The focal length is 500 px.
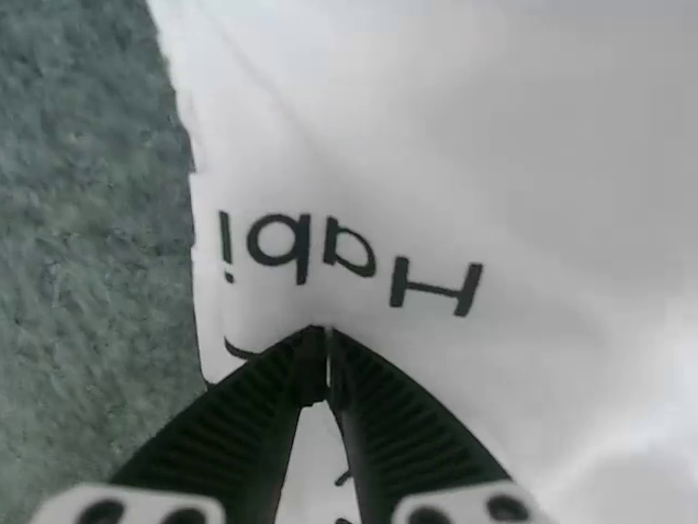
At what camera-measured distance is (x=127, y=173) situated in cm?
13.5

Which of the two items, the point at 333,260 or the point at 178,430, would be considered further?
the point at 333,260

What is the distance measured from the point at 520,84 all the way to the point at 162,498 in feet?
0.351

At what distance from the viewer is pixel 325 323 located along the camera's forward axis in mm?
140

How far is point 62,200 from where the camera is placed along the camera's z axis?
139mm

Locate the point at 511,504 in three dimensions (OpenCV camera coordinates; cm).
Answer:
(2.4, 3.6, 7.5)

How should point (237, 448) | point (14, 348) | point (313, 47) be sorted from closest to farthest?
1. point (237, 448)
2. point (313, 47)
3. point (14, 348)

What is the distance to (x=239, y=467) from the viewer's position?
0.284 feet

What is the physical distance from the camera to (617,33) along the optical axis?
10.7cm

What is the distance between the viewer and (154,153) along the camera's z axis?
132 millimetres

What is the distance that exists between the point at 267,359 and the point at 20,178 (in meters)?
0.088

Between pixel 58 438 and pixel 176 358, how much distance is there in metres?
0.063

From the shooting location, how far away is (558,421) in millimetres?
148

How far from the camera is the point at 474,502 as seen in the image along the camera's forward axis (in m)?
0.074

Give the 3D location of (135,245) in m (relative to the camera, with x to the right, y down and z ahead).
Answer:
(-0.062, -0.005, 0.145)

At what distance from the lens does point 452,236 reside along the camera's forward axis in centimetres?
12.7

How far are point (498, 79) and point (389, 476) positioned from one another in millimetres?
86

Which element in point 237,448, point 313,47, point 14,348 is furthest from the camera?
point 14,348

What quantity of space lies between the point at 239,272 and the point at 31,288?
7.1 centimetres

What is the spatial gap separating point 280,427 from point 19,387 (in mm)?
124

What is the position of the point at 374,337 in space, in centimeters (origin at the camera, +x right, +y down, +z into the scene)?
(0.7, 2.1, 14.1)

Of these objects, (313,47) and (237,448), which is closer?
(237,448)
